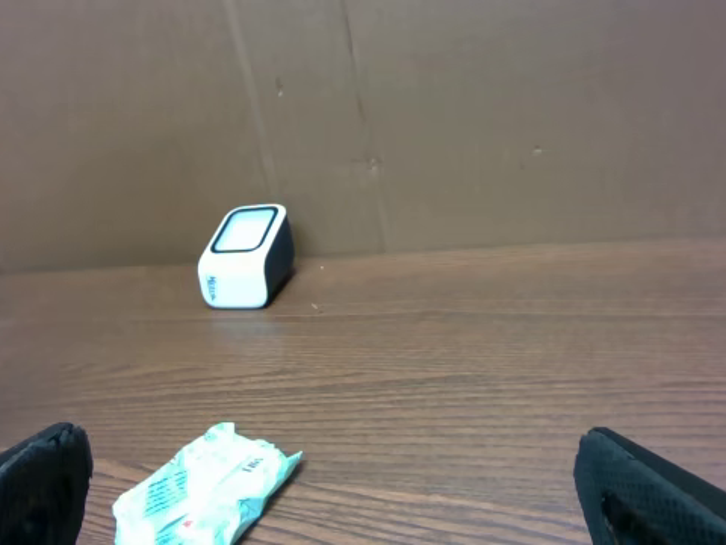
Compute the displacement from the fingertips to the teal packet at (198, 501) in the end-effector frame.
The teal packet at (198, 501) is 9.0 cm to the left, 18.3 cm down and 14.1 cm forward.
